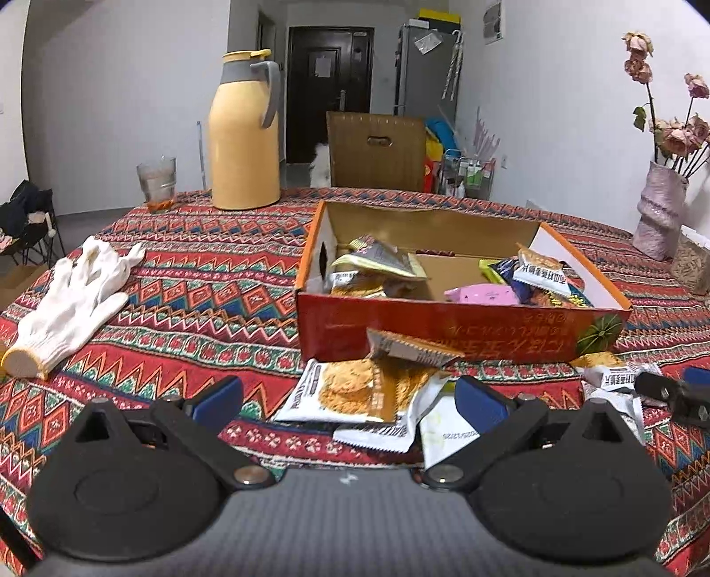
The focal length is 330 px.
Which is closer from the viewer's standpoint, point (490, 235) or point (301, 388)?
point (301, 388)

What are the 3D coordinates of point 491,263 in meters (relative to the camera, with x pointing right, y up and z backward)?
(0.178, 0.041, -0.388)

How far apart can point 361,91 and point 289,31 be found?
1.402 meters

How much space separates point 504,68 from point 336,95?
3.073 meters

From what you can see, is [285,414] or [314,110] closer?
[285,414]

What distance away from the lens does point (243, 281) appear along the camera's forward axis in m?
0.368

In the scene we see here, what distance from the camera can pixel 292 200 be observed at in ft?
2.102

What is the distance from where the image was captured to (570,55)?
91.1cm

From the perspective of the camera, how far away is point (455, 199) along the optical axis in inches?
27.22

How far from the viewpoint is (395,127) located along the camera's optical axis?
113.8 cm

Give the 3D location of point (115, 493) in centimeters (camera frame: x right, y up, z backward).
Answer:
(-4.4, -3.7, -4.2)

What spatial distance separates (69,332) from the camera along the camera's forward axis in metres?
0.255

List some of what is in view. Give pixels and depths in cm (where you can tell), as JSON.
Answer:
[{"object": "drinking glass", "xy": [156, 183]}, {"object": "wooden chair", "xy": [375, 151], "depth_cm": 114.3}, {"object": "yellow thermos jug", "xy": [244, 133], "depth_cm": 51.4}]

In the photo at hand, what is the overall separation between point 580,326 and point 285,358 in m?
0.264

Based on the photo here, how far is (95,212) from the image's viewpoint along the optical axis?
2.663 metres

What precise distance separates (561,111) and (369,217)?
1358 millimetres

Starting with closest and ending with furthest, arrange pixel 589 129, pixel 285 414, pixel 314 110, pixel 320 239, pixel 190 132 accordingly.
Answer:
pixel 285 414 → pixel 320 239 → pixel 589 129 → pixel 190 132 → pixel 314 110

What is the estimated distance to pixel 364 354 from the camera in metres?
0.263
